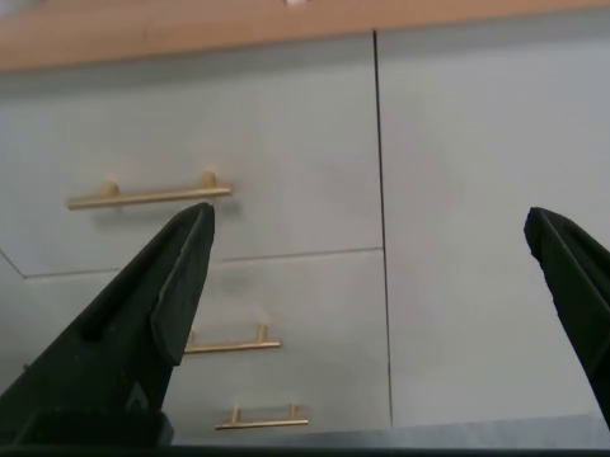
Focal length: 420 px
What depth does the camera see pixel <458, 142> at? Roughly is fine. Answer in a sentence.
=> Along the camera's viewing axis, pixel <458, 142> is 13 inches out.
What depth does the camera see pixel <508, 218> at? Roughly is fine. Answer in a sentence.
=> Along the camera's viewing axis, pixel <508, 218> is 16 inches out.
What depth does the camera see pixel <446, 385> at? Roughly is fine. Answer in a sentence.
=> Along the camera's viewing axis, pixel <446, 385> is 25 inches out.
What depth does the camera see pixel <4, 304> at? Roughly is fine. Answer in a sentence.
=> Along the camera's viewing axis, pixel <4, 304> is 20 inches out.
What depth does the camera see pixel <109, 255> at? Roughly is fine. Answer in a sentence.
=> Along the camera's viewing axis, pixel <109, 255> is 17 inches out.
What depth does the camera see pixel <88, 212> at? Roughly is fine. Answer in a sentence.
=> Along the camera's viewing axis, pixel <88, 212> is 16 inches out.
